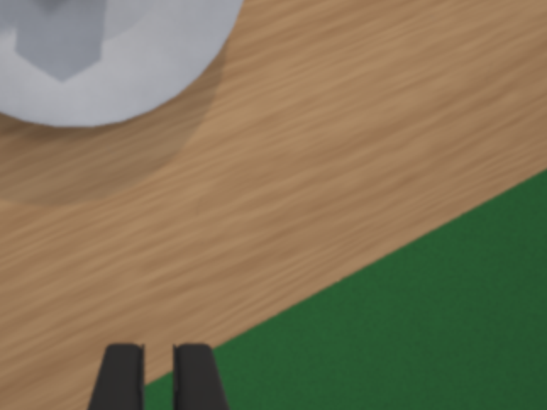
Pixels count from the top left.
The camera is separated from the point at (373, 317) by 1466 millimeters.
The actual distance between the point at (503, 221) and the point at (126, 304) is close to 1466 millimeters.
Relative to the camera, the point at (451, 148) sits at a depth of 393 millimeters.
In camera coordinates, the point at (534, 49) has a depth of 409 millimeters.
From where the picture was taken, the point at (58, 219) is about 274 millimeters away.
